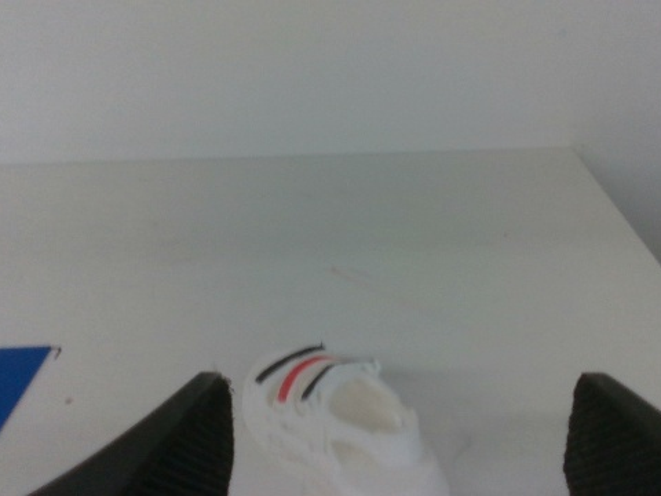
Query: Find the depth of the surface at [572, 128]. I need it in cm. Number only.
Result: 62.2
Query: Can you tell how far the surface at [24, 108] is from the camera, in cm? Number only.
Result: 63.3
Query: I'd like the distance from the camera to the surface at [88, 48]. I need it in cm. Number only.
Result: 60.0
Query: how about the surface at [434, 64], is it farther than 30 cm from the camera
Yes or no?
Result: yes
